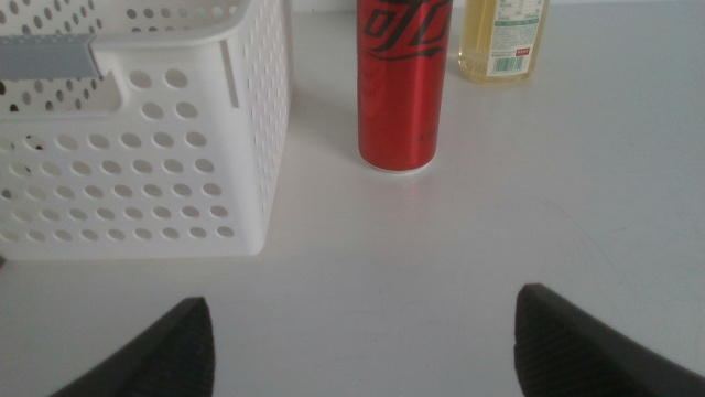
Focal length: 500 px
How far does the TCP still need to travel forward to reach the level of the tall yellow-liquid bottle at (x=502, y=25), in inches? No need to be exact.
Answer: approx. 13 inches
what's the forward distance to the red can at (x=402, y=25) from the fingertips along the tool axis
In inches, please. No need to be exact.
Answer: approx. 7 inches
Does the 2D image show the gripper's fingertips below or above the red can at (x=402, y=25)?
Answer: below
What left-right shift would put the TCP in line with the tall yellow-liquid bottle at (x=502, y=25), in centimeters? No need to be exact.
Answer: 12 centimeters to the right
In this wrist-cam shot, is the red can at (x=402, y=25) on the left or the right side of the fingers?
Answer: right
